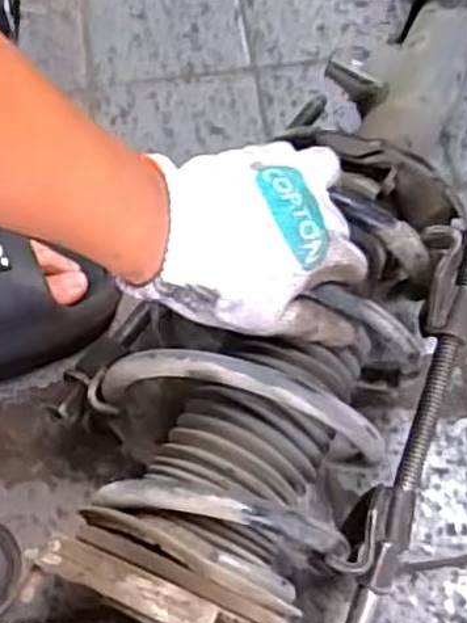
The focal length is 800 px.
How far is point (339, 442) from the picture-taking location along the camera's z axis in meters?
0.527

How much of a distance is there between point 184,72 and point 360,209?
0.331m

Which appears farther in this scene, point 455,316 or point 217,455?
point 455,316

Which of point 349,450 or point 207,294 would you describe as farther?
point 349,450

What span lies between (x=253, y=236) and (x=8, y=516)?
29.6 centimetres

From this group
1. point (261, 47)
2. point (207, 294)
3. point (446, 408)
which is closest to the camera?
point (207, 294)

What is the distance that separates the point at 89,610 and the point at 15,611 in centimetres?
5.0

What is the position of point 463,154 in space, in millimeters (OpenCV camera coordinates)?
(203, -138, 705)

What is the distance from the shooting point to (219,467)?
443 mm

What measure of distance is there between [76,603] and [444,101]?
440 mm

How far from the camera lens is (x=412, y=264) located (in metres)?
0.499

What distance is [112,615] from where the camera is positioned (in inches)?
21.19

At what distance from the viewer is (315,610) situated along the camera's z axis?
0.536m

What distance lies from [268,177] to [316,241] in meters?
0.045

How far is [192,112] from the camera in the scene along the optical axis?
73.9cm

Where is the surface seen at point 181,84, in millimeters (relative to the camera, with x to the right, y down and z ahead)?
(-48, -210, 750)

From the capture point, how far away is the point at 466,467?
57.8cm

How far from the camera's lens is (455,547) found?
0.552 metres

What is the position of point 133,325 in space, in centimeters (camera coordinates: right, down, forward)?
(-7.0, 1.0, 56.0)

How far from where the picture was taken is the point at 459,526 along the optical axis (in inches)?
22.01

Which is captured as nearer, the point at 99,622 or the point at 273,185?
the point at 273,185

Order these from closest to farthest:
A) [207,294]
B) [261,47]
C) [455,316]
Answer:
[207,294], [455,316], [261,47]

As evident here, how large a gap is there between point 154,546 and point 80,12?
58.6 cm
